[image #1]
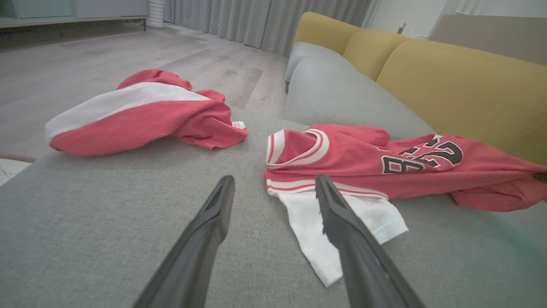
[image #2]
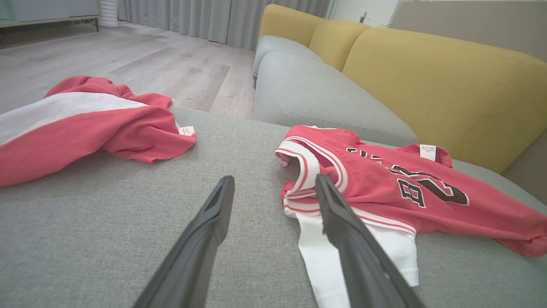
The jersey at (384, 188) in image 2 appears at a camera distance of 25.3 cm.
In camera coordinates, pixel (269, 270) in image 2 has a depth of 18.5 cm.
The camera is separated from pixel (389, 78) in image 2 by 103.9 cm.
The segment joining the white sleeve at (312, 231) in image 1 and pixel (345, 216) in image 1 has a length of 15.1 cm.
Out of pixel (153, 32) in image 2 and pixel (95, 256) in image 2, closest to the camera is pixel (95, 256) in image 2.
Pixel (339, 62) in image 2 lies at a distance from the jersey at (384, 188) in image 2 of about 165.0 cm.
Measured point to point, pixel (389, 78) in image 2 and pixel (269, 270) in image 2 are 116.1 cm apart.
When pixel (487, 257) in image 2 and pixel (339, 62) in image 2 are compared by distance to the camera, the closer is pixel (487, 257) in image 2.
